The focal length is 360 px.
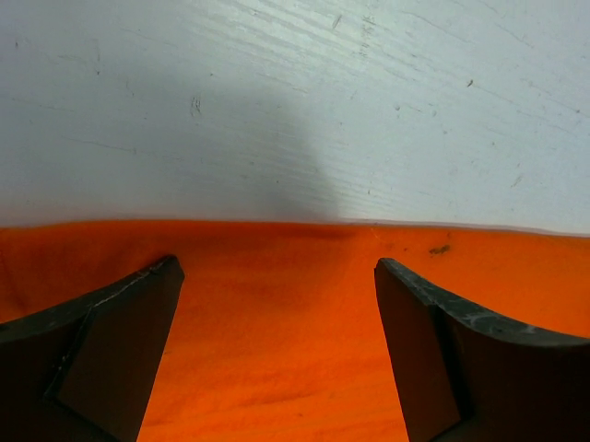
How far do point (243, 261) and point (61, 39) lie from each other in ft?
0.334

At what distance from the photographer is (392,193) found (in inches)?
6.64

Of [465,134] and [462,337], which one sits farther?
[465,134]

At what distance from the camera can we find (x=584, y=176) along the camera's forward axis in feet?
0.668

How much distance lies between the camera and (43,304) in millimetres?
139

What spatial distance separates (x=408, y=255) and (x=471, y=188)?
0.151ft

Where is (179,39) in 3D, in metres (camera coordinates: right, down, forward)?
(-0.034, -0.058, 0.113)

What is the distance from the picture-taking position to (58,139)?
116 mm

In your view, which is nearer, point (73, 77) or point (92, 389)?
point (92, 389)

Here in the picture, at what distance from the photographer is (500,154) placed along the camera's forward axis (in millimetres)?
176

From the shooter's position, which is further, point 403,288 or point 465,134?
point 465,134

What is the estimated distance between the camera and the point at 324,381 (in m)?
0.215

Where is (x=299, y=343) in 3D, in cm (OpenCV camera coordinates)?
(0.6, 6.4, 19.4)

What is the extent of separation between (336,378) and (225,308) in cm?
9.2

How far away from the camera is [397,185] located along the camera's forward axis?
0.549 feet

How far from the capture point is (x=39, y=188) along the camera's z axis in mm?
122

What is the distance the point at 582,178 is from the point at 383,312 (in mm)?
159

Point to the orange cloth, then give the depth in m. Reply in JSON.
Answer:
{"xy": [277, 350], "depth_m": 0.191}
